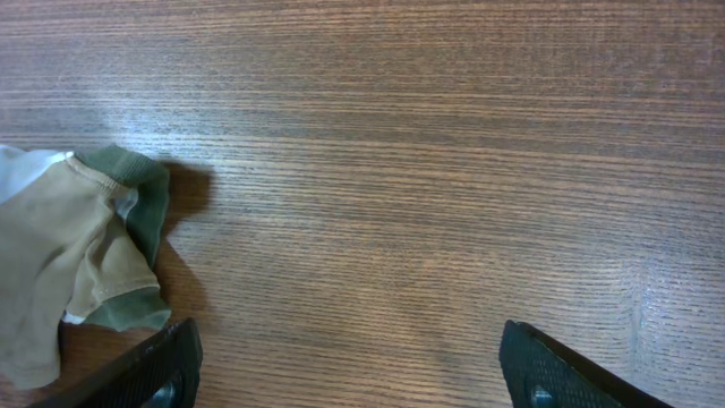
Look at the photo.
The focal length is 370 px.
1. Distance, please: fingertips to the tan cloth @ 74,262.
I'd put it at 15 centimetres.
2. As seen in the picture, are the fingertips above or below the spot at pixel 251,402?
The fingertips appear above the spot at pixel 251,402 in the picture.
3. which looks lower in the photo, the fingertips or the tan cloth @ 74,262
In the photo, the fingertips appear lower than the tan cloth @ 74,262.
